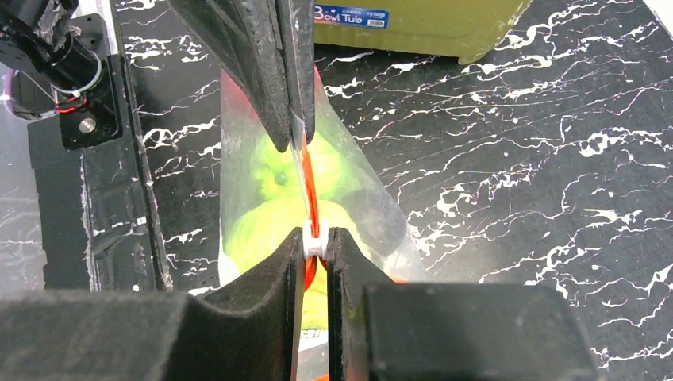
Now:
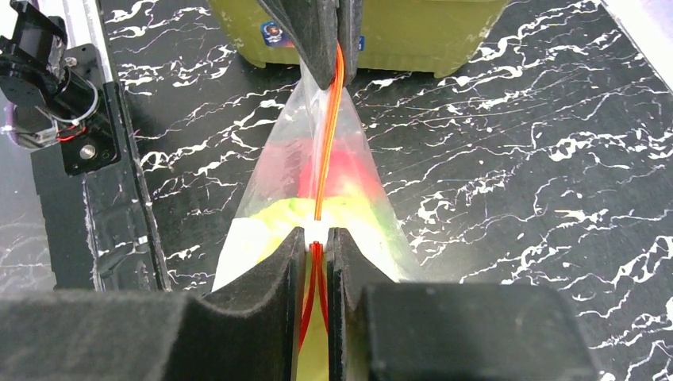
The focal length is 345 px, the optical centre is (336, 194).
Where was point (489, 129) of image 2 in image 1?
[515, 120]
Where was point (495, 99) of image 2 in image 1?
[522, 89]
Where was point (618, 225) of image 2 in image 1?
[653, 227]
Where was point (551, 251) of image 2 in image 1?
[579, 252]
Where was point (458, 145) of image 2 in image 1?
[481, 136]
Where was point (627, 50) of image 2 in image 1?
[665, 43]
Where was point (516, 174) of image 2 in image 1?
[543, 168]
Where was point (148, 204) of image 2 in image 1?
[149, 183]
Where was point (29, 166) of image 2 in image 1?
[25, 137]
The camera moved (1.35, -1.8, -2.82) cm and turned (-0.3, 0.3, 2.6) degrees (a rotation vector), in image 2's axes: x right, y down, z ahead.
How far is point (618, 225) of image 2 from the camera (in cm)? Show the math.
Match in image 1: (653, 227)
Lens distortion: small
Without the rotation = (653, 227) rotated by (0.3, -0.3, -2.6) degrees = (651, 211)
Parallax in x = 651 − 618 = 33 px
Pixels from centre = 651 − 336 = 315 px
Depth = (focal length × move right − pixels from centre × move ahead) / parallax = (345 × 1.35 − 315 × (-2.82)) / 33 = (465.75 − (-888.3)) / 33 = 1354.05 / 33 = 41.0 cm
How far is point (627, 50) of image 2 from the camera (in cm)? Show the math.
Match in image 1: (665, 43)
Lens distortion: small
Without the rotation = (665, 43) rotated by (0.3, -0.3, -2.6) degrees = (655, 27)
Parallax in x = 655 − 627 = 28 px
Pixels from centre = 655 − 336 = 319 px
Depth = (focal length × move right − pixels from centre × move ahead) / parallax = (345 × 1.35 − 319 × (-2.82)) / 28 = (465.75 − (-899.58)) / 28 = 1365.33 / 28 = 48.8 cm
